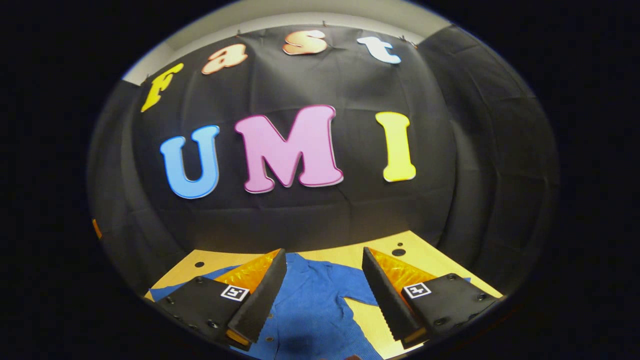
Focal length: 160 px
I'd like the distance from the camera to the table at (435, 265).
about 14.8 inches
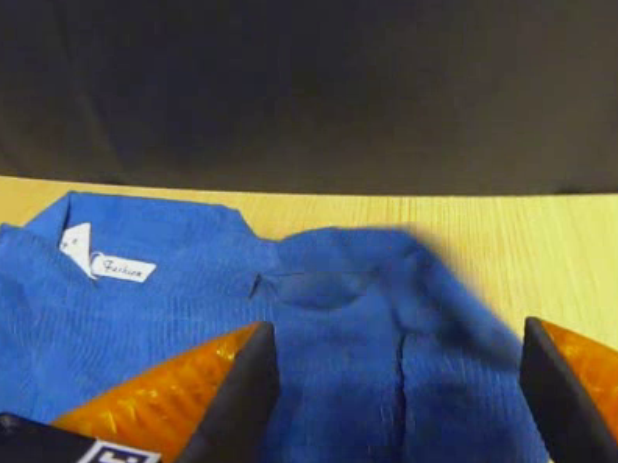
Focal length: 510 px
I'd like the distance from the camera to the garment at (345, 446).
about 7.4 inches
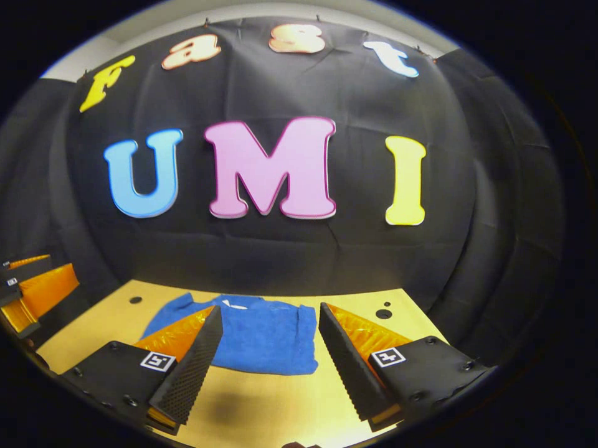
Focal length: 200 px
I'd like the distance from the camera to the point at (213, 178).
about 20.0 inches
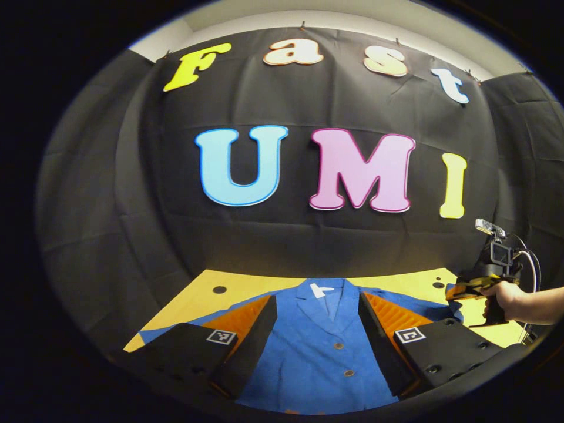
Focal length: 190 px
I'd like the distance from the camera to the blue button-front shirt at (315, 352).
about 11.9 inches
